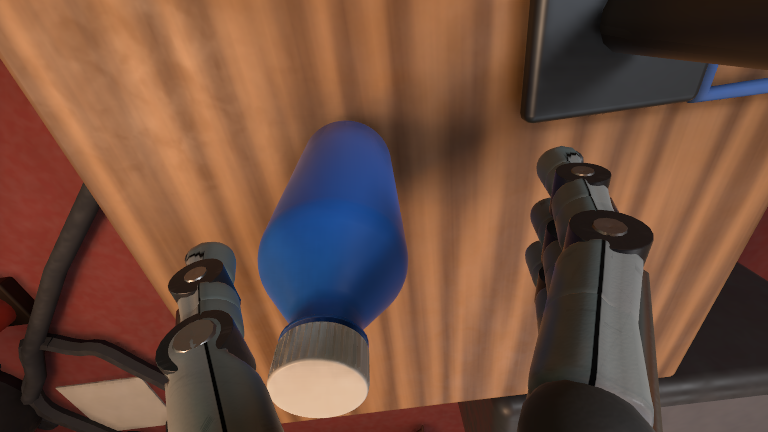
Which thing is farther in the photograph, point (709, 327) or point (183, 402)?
point (709, 327)

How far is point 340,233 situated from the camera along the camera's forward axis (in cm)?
14.4

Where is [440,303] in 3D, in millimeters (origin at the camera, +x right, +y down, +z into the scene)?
(71, 109, 404)

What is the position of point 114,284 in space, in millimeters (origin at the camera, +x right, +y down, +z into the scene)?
(-1128, 287, 1351)

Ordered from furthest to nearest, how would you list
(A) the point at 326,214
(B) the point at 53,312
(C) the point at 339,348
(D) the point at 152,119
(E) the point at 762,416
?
(B) the point at 53,312 → (E) the point at 762,416 → (D) the point at 152,119 → (A) the point at 326,214 → (C) the point at 339,348

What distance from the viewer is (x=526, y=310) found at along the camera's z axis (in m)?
0.418

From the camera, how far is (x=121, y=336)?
151.1cm

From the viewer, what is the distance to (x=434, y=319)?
1.372 feet

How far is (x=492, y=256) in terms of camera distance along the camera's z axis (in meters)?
0.369

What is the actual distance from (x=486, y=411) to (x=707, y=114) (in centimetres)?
60.0

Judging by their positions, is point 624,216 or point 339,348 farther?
point 339,348

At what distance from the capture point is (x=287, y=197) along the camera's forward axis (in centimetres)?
17.2

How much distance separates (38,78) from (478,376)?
0.591 m

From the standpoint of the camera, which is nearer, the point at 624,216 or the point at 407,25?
the point at 624,216

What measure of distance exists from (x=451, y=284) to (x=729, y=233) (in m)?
0.320

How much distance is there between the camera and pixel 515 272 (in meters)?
0.383

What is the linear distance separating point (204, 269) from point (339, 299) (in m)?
0.052

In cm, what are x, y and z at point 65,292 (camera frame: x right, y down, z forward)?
(-134.2, 32.2, 136.0)

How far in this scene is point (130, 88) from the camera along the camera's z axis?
26.1 centimetres

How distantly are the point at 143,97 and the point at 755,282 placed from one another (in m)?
1.127

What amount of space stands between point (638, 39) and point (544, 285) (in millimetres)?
200

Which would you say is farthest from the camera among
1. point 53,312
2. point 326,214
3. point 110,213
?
point 53,312

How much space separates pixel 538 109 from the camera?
0.866ft
